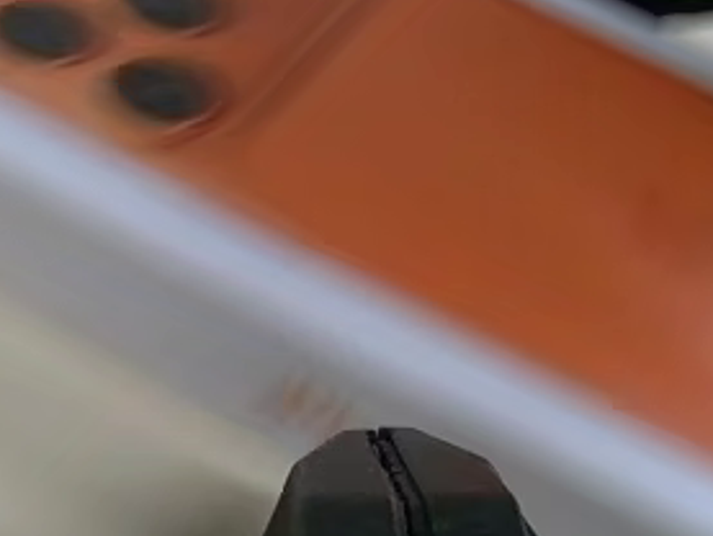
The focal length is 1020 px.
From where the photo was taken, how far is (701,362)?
12.1cm

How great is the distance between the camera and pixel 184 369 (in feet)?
0.401

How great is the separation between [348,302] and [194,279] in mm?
18

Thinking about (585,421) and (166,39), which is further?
(166,39)

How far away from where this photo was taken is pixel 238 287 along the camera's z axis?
11.3 centimetres

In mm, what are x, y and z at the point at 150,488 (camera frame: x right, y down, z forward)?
(-24, 25, 113)

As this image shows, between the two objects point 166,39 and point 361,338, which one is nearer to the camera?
point 361,338

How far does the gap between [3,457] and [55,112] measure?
0.141 ft

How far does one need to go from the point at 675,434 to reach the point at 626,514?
0.46 inches

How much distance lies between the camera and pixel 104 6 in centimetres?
14.1

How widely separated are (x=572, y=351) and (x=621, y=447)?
0.044 ft

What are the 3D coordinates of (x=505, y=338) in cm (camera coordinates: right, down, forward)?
(1.6, 0.8, 11.5)

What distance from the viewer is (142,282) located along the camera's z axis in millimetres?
118

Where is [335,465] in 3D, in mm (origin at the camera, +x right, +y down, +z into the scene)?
(-2, 16, 81)

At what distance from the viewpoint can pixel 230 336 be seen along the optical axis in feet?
0.381

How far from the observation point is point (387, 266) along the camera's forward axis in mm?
119

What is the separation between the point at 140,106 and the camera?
0.129 metres

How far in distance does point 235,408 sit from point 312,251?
0.021 metres

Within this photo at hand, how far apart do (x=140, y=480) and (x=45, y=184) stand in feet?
0.118

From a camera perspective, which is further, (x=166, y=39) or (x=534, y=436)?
(x=166, y=39)

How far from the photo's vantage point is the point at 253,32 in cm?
14.4
